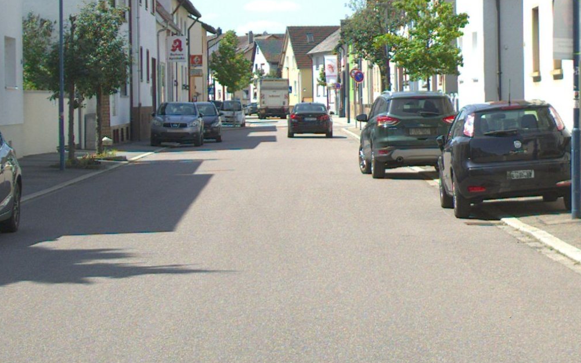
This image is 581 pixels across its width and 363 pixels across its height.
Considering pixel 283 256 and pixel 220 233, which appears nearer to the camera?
pixel 283 256

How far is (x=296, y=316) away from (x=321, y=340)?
4.42ft

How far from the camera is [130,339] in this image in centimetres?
1240

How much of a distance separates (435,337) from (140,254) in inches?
295

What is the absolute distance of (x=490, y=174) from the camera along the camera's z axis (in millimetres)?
25625

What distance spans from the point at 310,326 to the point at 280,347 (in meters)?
1.07

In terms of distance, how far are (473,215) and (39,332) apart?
13900 mm

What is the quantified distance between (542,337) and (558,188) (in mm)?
13113

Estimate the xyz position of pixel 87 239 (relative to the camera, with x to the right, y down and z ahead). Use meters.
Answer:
(-2.22, 0.63, 21.88)

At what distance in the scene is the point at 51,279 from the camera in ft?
55.9

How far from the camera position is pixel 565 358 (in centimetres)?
1178

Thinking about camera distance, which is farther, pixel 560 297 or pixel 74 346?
pixel 560 297

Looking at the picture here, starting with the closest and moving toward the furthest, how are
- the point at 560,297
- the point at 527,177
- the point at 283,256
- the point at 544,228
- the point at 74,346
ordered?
the point at 74,346, the point at 560,297, the point at 283,256, the point at 544,228, the point at 527,177

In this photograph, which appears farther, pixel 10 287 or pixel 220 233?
pixel 220 233

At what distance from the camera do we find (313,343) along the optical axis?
12.3 metres

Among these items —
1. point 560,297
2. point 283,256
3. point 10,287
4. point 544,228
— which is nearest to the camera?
point 560,297

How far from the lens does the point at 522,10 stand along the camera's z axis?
53289 mm

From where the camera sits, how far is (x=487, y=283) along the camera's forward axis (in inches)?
651

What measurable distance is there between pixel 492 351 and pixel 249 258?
6.93 metres

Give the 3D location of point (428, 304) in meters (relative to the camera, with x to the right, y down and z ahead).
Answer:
(1.02, 0.90, 14.79)

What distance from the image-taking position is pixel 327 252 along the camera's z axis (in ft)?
64.6

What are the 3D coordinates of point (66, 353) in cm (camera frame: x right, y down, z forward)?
(-134, 102, 1193)

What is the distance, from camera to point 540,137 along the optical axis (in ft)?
84.3
